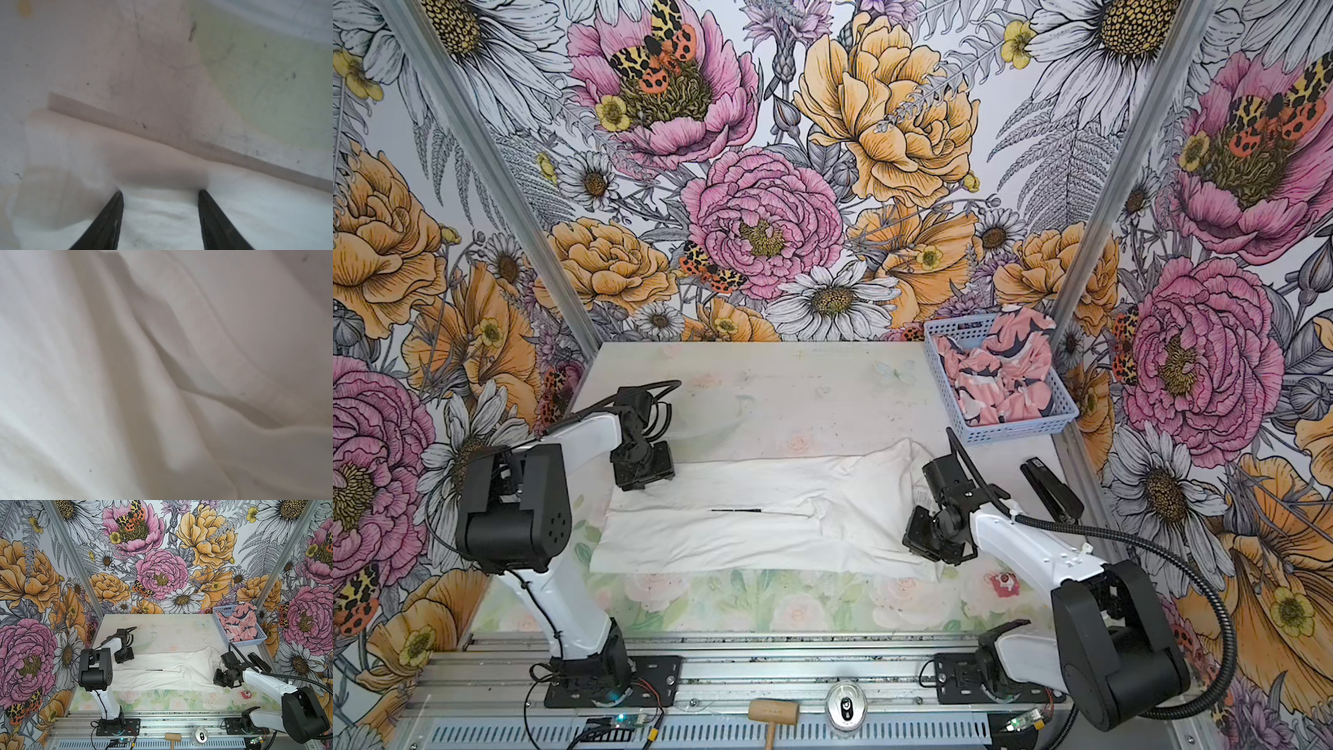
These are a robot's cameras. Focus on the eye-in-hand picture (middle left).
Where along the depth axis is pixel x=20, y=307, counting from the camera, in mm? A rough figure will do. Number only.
77
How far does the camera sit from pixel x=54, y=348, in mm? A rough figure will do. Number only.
79
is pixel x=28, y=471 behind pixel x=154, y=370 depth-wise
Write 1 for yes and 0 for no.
1
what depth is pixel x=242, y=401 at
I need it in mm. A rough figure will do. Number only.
79
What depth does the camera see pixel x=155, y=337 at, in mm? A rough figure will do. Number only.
77
